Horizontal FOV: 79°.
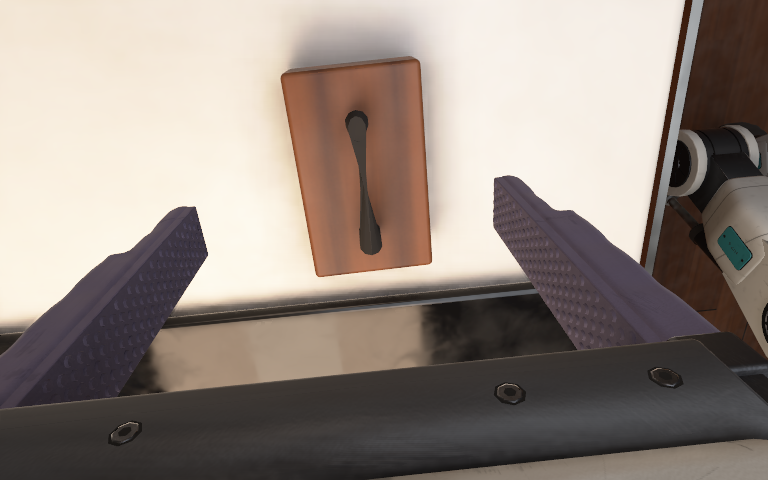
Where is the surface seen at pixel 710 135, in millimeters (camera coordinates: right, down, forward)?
(562, -180, 805)

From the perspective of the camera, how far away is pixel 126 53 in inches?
11.11

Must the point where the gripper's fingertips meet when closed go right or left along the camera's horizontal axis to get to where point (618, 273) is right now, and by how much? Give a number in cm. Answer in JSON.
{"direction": "right", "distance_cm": 7.6}

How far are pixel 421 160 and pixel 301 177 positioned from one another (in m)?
0.074

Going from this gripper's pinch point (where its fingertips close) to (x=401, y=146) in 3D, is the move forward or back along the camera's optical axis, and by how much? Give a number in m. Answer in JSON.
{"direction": "forward", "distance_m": 0.075}

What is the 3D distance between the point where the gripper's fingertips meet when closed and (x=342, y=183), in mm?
86

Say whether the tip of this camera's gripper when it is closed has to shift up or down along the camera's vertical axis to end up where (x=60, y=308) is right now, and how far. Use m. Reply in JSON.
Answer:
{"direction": "down", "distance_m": 0.029}

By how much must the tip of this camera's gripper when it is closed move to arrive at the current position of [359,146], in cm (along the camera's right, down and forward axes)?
(0.2, -4.2, 5.2)

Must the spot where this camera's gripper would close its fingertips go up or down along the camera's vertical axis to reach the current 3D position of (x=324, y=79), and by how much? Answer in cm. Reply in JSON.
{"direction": "up", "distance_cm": 8.0}

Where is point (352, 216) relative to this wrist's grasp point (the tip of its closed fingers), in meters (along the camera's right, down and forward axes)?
(-0.004, -0.005, 0.092)

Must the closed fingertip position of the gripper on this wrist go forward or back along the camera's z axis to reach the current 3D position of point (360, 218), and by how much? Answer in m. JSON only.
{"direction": "forward", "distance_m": 0.071}

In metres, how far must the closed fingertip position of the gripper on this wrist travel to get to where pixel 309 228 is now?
0.099

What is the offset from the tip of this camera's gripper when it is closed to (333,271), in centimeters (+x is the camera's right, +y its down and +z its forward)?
(-1.8, 3.2, 10.7)

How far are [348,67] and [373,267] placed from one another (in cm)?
12.7

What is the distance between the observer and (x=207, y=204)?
0.325 m

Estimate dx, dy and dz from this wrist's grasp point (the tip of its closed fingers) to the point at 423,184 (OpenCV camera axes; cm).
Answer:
(4.0, -2.4, 8.6)

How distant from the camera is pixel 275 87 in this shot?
0.296 m

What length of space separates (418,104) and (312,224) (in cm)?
9.9

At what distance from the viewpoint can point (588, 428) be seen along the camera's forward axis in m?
0.064

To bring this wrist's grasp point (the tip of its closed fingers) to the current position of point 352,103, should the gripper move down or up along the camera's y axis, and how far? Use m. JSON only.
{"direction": "up", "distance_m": 0.068}
